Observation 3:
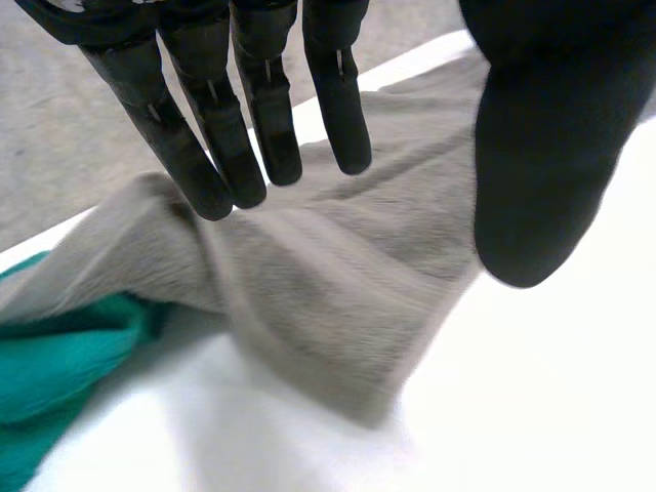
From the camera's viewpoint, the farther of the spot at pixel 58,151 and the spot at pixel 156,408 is the spot at pixel 58,151.
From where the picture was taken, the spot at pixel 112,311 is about 8.3 in away.
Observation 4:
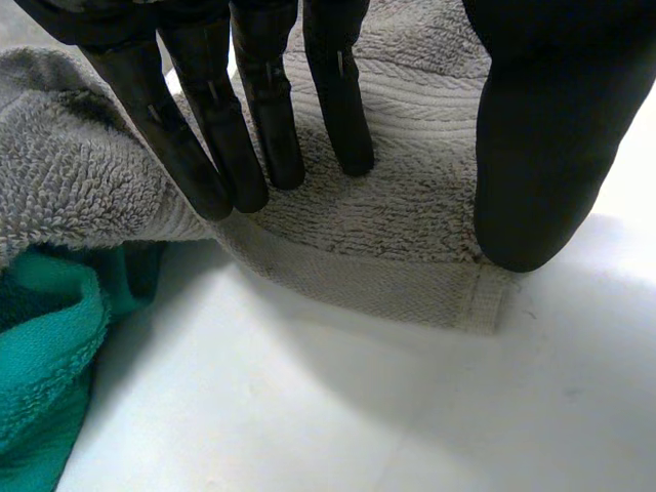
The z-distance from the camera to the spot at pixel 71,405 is 5.6 in.
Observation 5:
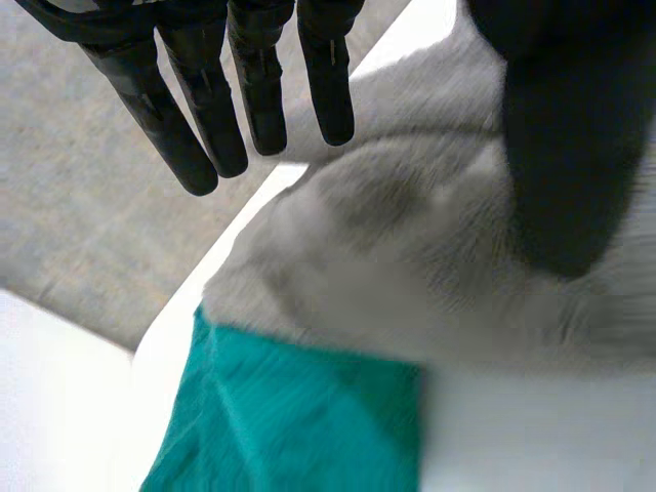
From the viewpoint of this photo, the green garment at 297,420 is 7.3 in away.
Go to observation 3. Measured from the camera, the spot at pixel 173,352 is 8.8 in away.
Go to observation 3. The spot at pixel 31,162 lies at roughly 20.2 in from the camera.
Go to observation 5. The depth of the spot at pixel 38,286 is 20.9 in.
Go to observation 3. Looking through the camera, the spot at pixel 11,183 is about 20.0 in away.
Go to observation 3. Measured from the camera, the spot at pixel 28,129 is 19.7 in away.
